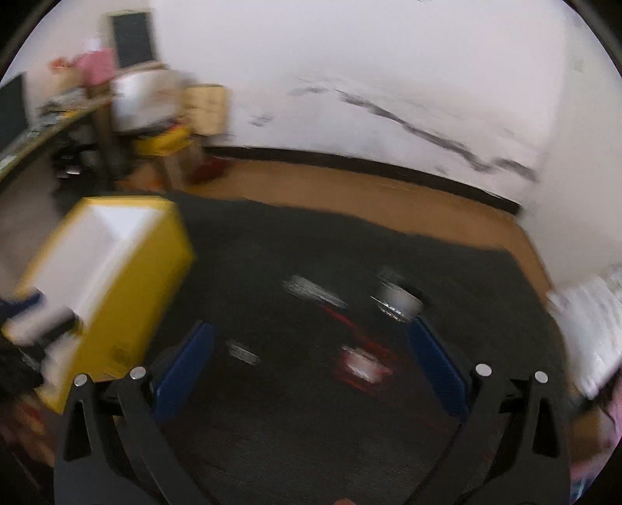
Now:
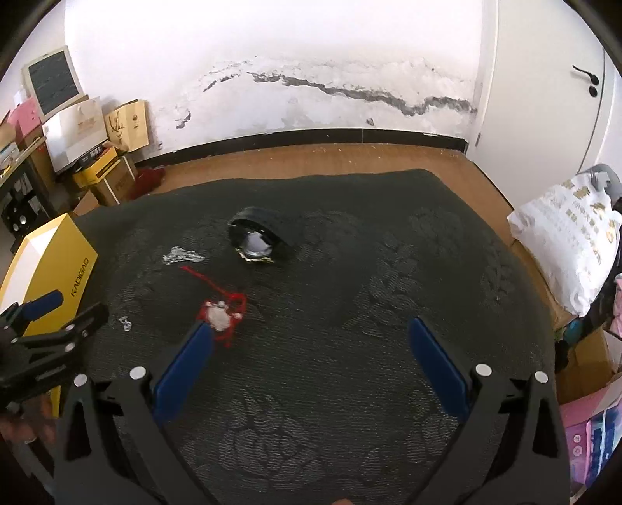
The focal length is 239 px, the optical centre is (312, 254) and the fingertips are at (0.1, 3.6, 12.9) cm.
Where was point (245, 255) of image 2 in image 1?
[386, 309]
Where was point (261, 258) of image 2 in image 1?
[406, 320]
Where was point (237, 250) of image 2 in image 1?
[375, 300]
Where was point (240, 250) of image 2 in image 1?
[378, 302]
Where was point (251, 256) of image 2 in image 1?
[396, 313]
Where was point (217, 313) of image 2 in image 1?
[365, 363]
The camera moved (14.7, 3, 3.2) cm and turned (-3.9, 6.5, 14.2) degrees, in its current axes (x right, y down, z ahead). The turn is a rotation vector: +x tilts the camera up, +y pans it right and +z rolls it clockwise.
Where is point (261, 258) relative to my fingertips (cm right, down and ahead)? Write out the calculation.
Same point in image 1: (406, 320)
Lens distortion: small
Corrected for the turn = (406, 320) rotated by (3.9, -6.5, -14.2) degrees = (386, 280)
Shift in x = 386 - 261 = 125 px
Pixels from centre = 386 - 312 = 74 px
Depth = (focal length · move right - pixels from centre · move ahead) / shift = (239 · 14.7 - 74 · 3.2) / 125 = (3513.3 - 236.8) / 125 = 3276.5 / 125 = 26.2 cm
Right of the camera = (x - centre x) · depth / focal length = (261 - 312) · 26.2 / 239 = -5.6 cm
Down from the camera = (y - centre y) · depth / focal length = (258 - 254) · 26.2 / 239 = 0.4 cm
From the fingertips = (right, down, depth) - fingertips = (-5.6, 0.4, 26.2) - (0.1, 3.6, 12.9) = (-5.7, -3.2, 13.3) cm
Would closing now pinch that exact spot? no
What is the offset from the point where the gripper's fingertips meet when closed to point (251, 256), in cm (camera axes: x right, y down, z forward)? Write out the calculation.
Same point in image 1: (396, 313)
Lens distortion: small
Corrected for the turn = (396, 313) rotated by (3.9, -6.5, -14.2) degrees = (375, 276)
Shift in x = 375 - 251 = 124 px
Pixels from centre = 375 - 312 = 63 px
Depth = (focal length · move right - pixels from centre · move ahead) / shift = (239 · 14.7 - 63 · 3.2) / 124 = (3513.3 - 201.6) / 124 = 3311.7 / 124 = 26.7 cm
Right of the camera ≈ -7.0 cm
Down from the camera ≈ 0.2 cm
From the fingertips = (right, down, depth) - fingertips = (-7.0, 0.2, 26.7) - (0.1, 3.6, 12.9) = (-7.1, -3.4, 13.8) cm
Would closing now pinch that exact spot? no
